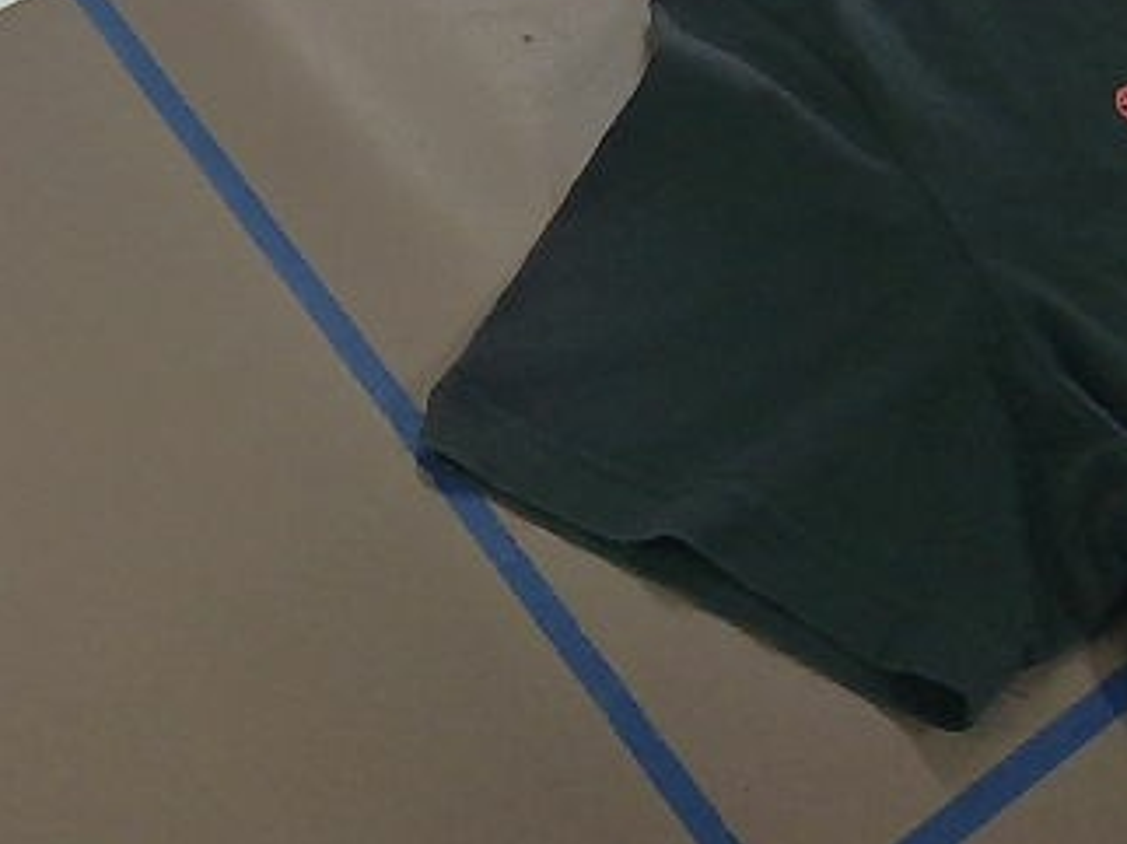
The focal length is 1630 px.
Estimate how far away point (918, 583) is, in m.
0.477
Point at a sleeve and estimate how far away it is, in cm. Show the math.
Position in the image: (747, 376)
Edge pixels: (559, 217), (1054, 514)
Apparent span = √((1054 - 559)² + (514 - 217)²) = 577 px
Actual span ≈ 17.7 cm
Distance = focal length × actual span / apparent span = 1630 × 17.7 / 577 = 50.0 cm
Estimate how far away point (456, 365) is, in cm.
51.3
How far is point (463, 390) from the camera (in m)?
0.509
